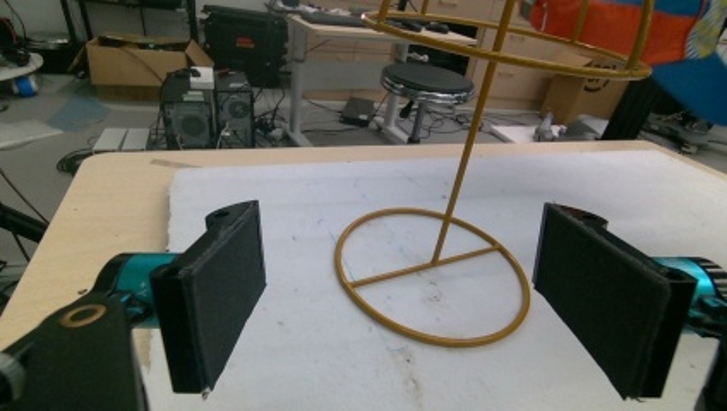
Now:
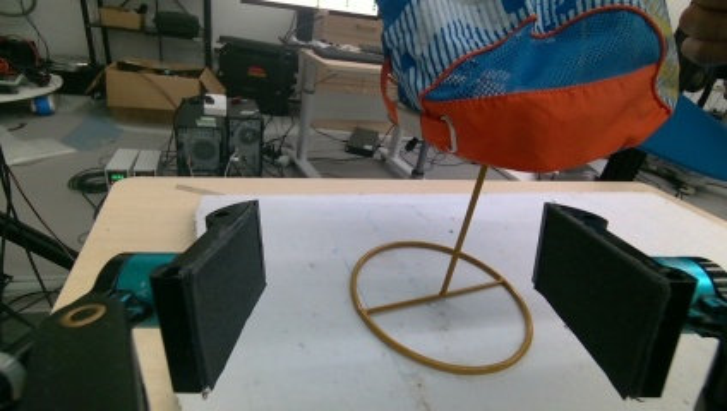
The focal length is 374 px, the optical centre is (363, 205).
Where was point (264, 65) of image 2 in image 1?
[252, 35]
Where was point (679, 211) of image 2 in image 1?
[684, 168]
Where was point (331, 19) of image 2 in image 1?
out of view
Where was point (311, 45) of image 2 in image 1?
[298, 10]
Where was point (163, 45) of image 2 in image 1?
[146, 17]
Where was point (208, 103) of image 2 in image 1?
[194, 76]
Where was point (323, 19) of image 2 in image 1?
out of view
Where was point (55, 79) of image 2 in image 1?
[35, 58]
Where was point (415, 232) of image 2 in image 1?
[406, 198]
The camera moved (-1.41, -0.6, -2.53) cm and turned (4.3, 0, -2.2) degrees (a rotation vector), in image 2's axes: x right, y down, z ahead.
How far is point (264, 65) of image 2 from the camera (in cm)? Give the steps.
In image 1: (252, 35)
Lens distortion: small
With the camera's turn undone = (252, 35) rotated by (-4.3, 0, 2.2) degrees = (261, 64)
Shift in x = 261 - 264 = -3 px, too small to triangulate
Depth ~ 270.4 cm
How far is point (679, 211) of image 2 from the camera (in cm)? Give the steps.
In image 1: (684, 168)
Lens distortion: small
With the camera's turn undone = (684, 168) rotated by (-4.3, 0, 2.2) degrees = (684, 208)
Shift in x = 684 - 679 = 5 px, too small to triangulate
Depth ~ 63.7 cm
